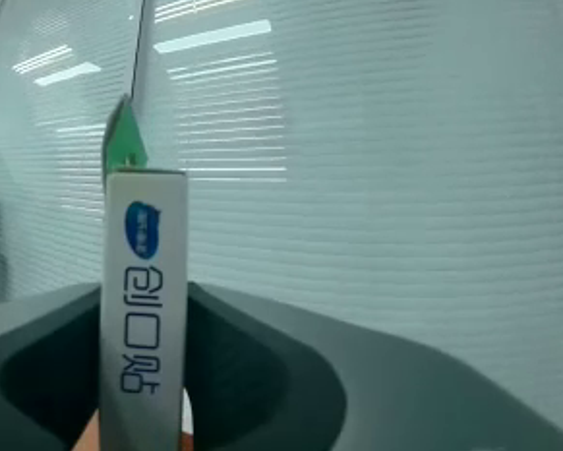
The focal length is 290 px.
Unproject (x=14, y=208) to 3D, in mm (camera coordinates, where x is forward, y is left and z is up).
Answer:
(701, 850, 3)

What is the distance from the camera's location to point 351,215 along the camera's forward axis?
1.778 feet

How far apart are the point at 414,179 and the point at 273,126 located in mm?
265

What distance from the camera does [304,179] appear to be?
1.815 feet

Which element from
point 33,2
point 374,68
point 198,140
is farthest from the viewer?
point 33,2

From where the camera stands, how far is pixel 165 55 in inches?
23.23

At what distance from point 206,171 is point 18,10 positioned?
4.196ft

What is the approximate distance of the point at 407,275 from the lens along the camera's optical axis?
528 millimetres

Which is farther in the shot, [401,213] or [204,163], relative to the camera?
[204,163]

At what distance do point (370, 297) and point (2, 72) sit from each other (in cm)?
146.2

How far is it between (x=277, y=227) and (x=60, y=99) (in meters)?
0.744

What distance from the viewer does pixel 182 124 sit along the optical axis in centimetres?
58.9

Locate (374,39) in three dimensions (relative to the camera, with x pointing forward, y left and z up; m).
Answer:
(0.518, -0.202, 0.329)

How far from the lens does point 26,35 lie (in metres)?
0.683

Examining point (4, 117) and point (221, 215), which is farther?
point (4, 117)

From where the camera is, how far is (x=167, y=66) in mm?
590

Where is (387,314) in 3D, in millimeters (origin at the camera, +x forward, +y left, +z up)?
(534, -180, -149)

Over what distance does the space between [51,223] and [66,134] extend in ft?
0.901

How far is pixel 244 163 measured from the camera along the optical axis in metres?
0.570

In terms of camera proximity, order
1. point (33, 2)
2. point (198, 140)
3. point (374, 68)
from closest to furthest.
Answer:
point (374, 68) < point (198, 140) < point (33, 2)

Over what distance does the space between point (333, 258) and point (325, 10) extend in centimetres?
47.5

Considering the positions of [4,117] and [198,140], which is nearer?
[198,140]

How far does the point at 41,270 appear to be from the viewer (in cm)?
68.1
